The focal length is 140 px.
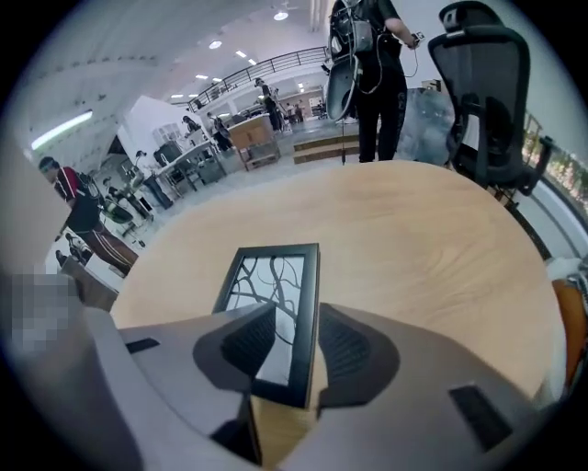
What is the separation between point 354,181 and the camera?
9.40 inches

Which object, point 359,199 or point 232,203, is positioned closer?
point 359,199

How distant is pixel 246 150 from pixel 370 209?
2513 mm

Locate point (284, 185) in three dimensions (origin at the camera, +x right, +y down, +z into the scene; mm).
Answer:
(-28, -114, 292)

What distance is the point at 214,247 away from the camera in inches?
8.65

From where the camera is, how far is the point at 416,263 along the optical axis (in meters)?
0.122

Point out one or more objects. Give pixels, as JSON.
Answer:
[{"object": "person", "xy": [368, 74]}, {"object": "office chair", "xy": [481, 84]}]

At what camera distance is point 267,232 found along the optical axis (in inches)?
8.23

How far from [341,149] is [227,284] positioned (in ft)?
6.300

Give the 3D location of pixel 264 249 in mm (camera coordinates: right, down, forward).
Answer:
(-42, 15, 172)

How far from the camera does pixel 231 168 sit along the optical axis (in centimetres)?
237.3

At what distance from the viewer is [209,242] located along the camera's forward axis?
0.234 m

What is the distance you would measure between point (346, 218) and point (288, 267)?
0.105 m

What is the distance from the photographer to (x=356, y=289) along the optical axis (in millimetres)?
126

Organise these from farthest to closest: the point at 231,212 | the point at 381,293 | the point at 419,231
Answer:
the point at 231,212
the point at 419,231
the point at 381,293

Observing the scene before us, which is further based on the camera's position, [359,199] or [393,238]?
[359,199]

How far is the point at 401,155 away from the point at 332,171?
1684mm

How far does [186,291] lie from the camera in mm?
174
